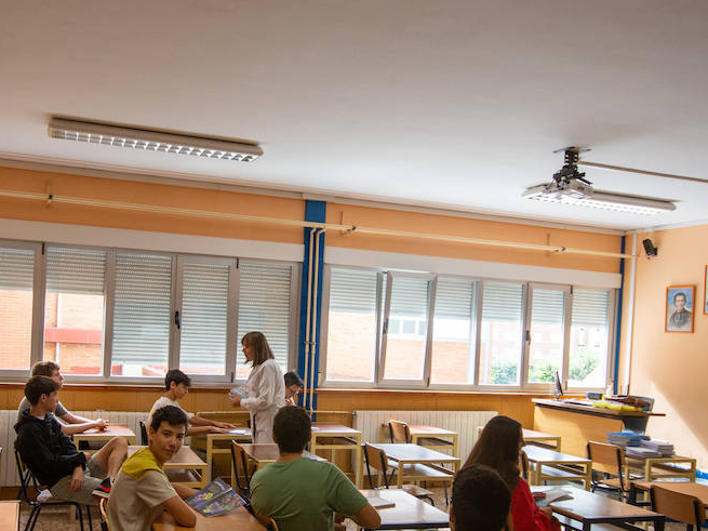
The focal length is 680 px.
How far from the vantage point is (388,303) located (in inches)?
299

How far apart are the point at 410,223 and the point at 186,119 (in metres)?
3.42

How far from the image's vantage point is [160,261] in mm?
6472

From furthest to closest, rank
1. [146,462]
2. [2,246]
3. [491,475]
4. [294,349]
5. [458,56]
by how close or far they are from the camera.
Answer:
1. [294,349]
2. [2,246]
3. [458,56]
4. [146,462]
5. [491,475]

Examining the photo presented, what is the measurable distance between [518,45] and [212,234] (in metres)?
3.85

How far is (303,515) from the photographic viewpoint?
8.88 ft

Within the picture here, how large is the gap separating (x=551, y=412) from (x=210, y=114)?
17.3 ft

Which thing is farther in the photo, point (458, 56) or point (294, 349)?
point (294, 349)

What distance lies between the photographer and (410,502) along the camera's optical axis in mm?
3418

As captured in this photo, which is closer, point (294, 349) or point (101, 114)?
point (101, 114)

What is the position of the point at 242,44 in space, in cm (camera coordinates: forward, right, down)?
(359, -59, -112)

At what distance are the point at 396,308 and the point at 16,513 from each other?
17.8ft

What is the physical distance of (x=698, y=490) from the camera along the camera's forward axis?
4.46 meters

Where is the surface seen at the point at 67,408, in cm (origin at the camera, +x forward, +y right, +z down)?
(592, -266, 132)

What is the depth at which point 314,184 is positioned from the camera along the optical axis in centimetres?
693

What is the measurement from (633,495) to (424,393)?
2.31 meters

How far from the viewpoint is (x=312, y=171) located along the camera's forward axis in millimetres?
6395

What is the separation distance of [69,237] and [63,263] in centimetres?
25

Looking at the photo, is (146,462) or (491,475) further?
(146,462)

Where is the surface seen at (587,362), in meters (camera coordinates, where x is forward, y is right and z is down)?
(8.71, 2.84, 1.24)

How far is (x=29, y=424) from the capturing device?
12.5ft

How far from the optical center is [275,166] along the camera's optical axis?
621 centimetres

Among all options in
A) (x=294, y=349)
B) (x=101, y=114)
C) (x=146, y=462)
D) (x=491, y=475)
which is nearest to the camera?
(x=491, y=475)
